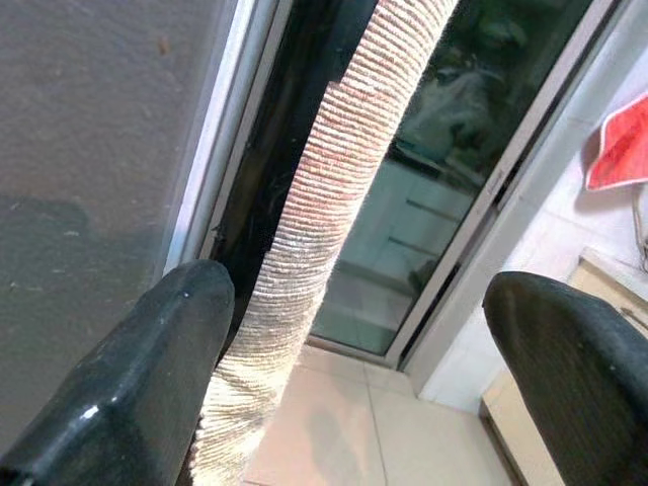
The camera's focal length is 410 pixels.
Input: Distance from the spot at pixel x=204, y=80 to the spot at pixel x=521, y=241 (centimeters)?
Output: 137.8 cm.
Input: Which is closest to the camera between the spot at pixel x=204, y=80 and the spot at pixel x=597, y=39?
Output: The spot at pixel x=204, y=80.
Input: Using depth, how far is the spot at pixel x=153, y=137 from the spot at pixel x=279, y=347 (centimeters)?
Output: 6.2 cm.
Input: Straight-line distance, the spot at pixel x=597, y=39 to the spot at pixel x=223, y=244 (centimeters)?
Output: 145.2 cm.
